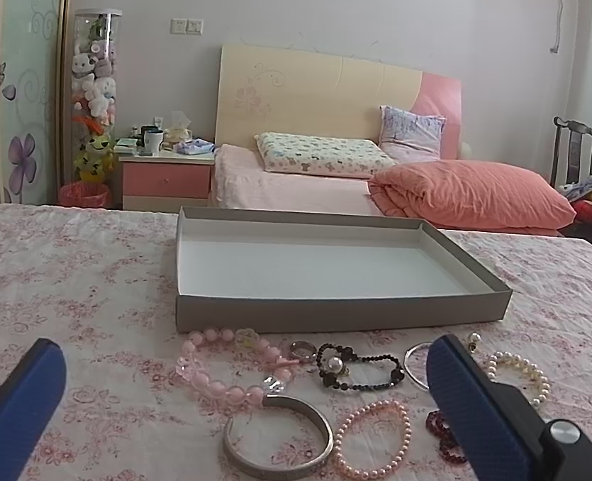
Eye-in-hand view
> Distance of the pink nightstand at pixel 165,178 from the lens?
203.3 cm.
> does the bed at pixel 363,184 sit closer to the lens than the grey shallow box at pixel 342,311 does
No
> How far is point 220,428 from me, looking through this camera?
It's about 24.9 cm away.
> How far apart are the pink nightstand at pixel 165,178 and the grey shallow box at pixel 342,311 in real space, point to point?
Approximately 184.2 cm.
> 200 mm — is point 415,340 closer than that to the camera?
No
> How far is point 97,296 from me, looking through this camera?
Roughly 35.9 cm from the viewpoint.
